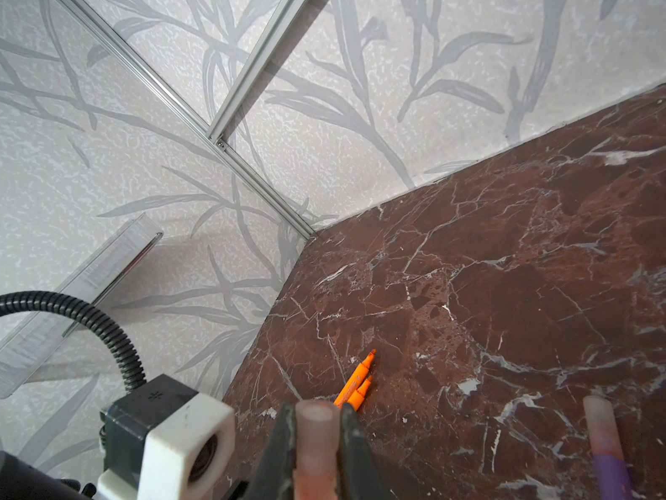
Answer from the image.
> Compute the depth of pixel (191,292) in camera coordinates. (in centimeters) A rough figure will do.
70
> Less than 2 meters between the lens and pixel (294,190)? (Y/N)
Y
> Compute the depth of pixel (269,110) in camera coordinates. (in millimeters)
660
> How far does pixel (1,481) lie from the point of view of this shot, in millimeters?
121
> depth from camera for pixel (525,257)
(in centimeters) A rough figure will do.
35
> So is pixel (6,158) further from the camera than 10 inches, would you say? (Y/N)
Y
